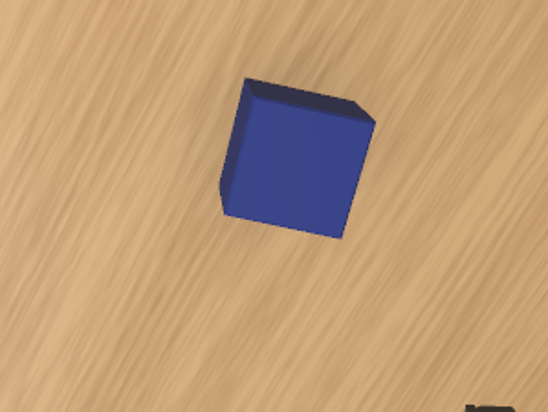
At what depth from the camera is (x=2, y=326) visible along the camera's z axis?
0.26 m

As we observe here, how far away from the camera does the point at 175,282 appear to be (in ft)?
0.86

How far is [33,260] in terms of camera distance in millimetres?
255

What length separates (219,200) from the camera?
0.841ft

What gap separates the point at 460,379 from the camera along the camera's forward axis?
0.28 m

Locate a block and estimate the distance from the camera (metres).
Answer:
[294,158], 0.226 metres

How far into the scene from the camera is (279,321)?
267 millimetres

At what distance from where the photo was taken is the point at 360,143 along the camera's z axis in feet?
0.74

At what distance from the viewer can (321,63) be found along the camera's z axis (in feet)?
0.82

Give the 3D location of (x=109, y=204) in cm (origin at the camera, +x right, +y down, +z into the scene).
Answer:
(-4.3, -0.1, 25.3)
